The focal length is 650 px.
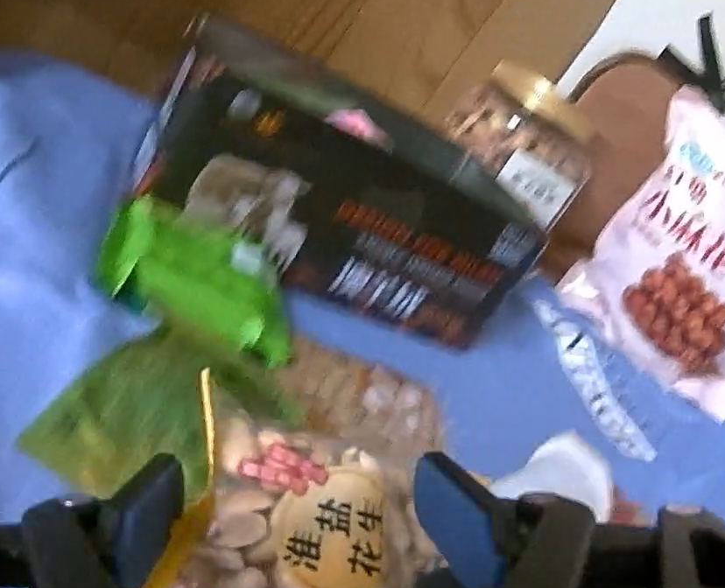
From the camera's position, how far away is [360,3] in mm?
429

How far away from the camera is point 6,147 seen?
24.6 centimetres

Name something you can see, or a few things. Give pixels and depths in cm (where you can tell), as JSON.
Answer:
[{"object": "pink packet", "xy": [710, 262], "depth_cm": 50.7}, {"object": "peanut bag", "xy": [303, 546]}]

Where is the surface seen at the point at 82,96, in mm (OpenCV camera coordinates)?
(-155, -113, 332)

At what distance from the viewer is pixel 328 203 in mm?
288

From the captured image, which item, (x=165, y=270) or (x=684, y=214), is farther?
(x=684, y=214)

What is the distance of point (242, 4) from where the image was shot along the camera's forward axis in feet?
1.34

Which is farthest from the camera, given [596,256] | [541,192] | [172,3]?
[596,256]

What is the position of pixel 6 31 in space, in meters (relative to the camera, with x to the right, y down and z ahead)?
(-0.228, -0.175, 0.355)

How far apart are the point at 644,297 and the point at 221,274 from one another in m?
0.43

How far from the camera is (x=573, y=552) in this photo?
0.08m

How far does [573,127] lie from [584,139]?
0.043 ft

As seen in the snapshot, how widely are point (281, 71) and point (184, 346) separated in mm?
203

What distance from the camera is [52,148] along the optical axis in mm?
273

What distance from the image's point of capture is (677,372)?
55.0 cm

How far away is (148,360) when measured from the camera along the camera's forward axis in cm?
20.0

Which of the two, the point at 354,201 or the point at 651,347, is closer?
the point at 354,201

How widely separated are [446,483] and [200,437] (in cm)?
8.9
